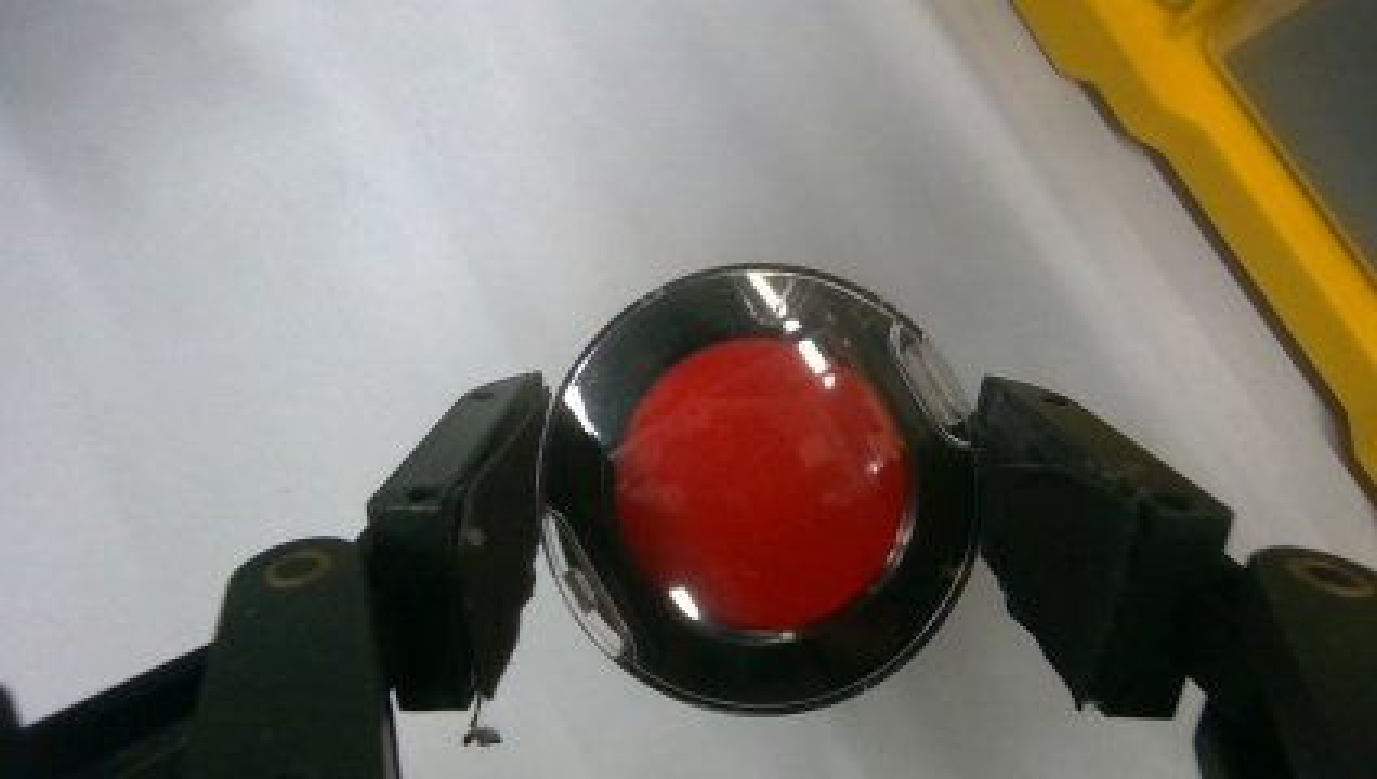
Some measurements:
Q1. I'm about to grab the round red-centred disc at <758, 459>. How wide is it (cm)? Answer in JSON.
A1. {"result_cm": 3.3}

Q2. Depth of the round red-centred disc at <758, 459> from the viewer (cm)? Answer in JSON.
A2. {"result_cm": 8.1}

